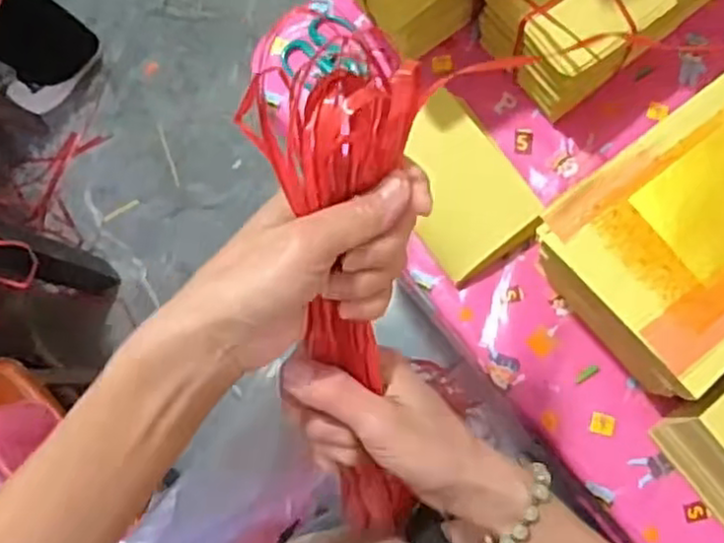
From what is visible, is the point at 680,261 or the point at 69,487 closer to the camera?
the point at 69,487

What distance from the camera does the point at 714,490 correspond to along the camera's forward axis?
57.1 cm

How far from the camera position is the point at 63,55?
5.040ft

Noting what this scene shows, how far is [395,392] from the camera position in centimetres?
37.6

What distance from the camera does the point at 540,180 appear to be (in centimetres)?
67.9

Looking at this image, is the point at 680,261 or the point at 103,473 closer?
the point at 103,473

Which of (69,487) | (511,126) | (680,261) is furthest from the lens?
(511,126)

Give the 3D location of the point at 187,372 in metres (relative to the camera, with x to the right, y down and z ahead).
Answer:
(-0.071, 0.041, 0.318)

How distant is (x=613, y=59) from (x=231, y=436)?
1.980 ft

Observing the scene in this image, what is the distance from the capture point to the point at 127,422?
32.0 cm

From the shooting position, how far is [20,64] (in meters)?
1.506

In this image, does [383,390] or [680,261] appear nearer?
[383,390]

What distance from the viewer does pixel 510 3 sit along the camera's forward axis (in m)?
0.593

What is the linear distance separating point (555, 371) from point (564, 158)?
20.8cm

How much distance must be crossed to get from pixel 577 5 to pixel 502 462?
1.298 feet

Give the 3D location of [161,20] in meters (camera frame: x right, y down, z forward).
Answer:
(-0.432, -0.555, 1.585)

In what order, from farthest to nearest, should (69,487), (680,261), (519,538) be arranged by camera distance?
(680,261) → (519,538) → (69,487)

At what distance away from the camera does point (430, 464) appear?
1.177ft

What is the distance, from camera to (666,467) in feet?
2.030

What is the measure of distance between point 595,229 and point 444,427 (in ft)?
0.761

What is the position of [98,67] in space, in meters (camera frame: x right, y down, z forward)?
(-0.548, -0.436, 1.555)

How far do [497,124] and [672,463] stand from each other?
0.354 metres

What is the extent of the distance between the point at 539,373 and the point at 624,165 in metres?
0.216
